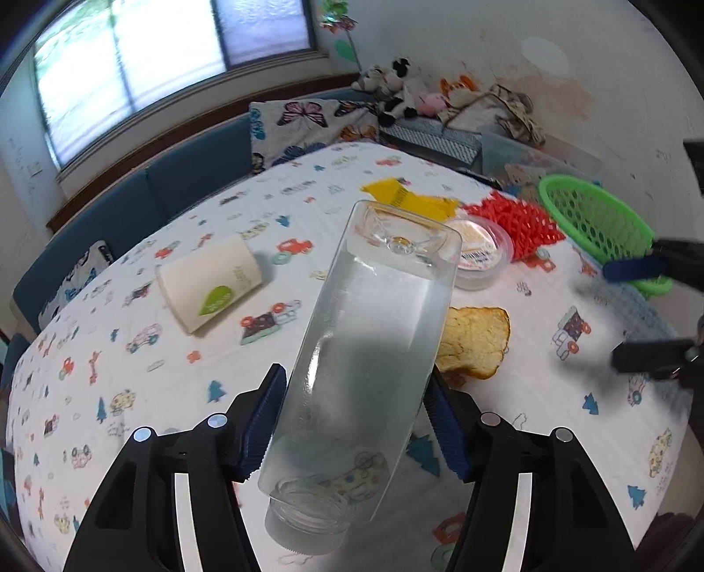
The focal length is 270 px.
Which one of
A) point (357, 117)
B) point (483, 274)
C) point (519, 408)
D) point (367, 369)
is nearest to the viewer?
point (367, 369)

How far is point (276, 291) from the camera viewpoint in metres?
0.24

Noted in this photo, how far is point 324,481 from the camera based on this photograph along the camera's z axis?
9.6 cm

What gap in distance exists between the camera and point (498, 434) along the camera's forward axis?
6.6 cm

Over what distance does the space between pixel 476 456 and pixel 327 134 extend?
1185mm

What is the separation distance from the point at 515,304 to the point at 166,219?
4.022ft

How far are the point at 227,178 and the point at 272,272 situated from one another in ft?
3.23

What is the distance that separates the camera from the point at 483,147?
728 millimetres

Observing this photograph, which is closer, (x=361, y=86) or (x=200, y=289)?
(x=200, y=289)

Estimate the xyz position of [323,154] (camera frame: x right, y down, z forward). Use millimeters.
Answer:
(-52, -277, 463)

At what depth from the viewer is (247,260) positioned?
0.21 meters

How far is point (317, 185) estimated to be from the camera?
368mm

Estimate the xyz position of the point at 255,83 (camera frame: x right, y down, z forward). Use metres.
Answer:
(-0.633, -1.433, 1.290)

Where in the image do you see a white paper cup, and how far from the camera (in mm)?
(211, 286), 196 mm

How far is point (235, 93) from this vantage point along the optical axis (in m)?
1.26

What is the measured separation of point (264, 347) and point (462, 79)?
1304 millimetres

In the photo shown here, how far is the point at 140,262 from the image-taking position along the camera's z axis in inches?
12.60

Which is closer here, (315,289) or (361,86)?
(315,289)
